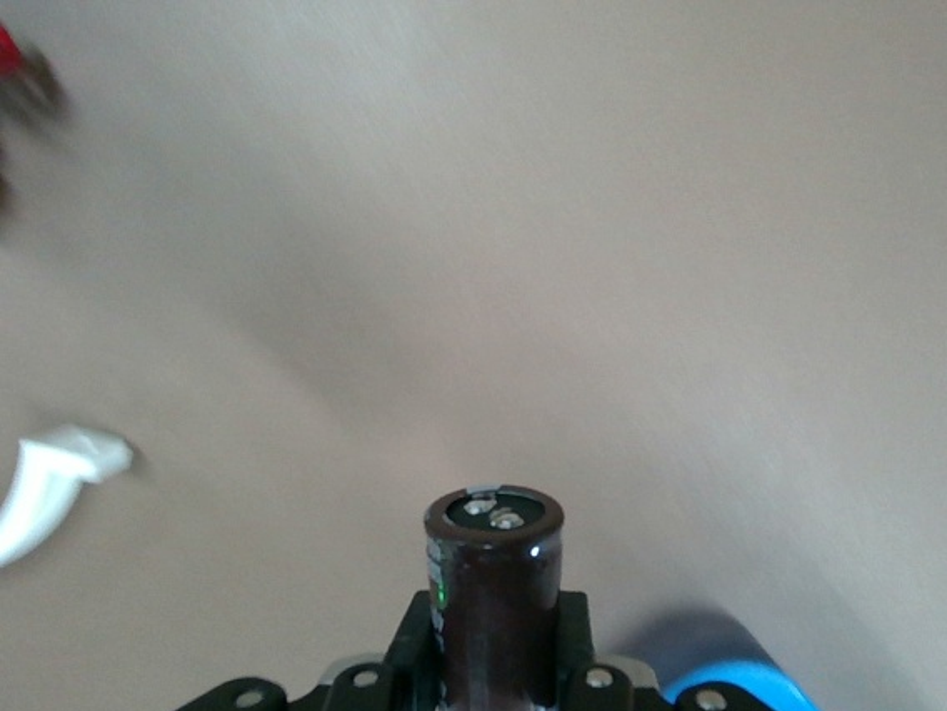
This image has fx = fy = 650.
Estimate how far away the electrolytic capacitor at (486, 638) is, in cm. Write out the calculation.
Physical size ≈ 2.7 cm
Edge pixels: (435, 638), (557, 638)
Size in pixels = 557 − 435 = 122 px
Depth = focal length × physical size / size in pixels = 650 × 2.7 / 122 = 14.4 cm
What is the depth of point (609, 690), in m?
0.114
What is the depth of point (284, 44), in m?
0.241
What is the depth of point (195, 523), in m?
0.285
